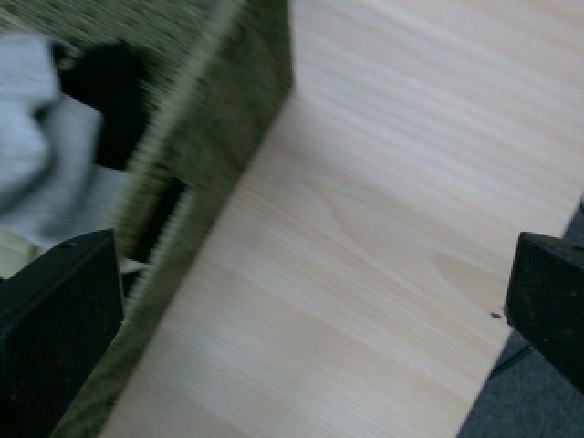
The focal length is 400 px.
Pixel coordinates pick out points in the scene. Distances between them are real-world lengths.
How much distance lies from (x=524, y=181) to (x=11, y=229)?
10.50 inches

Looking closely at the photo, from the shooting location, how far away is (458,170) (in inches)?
9.35

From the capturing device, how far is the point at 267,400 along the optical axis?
0.237 meters

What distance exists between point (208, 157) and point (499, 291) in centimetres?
18.2

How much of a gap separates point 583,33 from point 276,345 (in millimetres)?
259

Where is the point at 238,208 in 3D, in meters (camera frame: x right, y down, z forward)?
(-0.033, -0.006, 0.242)

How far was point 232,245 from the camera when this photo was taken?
242mm

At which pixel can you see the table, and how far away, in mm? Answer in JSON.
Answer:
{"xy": [497, 157], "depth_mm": 237}

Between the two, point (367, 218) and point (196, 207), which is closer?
point (196, 207)

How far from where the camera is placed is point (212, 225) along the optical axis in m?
0.234

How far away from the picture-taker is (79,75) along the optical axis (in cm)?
21.7

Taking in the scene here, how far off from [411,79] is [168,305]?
0.200 m

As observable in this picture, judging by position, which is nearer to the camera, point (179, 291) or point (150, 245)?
point (150, 245)

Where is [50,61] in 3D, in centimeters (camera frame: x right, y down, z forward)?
(-12.2, -8.0, 19.5)

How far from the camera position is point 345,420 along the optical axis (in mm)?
234

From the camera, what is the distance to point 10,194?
6.74 inches

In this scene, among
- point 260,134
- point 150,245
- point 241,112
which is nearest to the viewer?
point 241,112

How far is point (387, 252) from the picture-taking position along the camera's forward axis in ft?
0.778
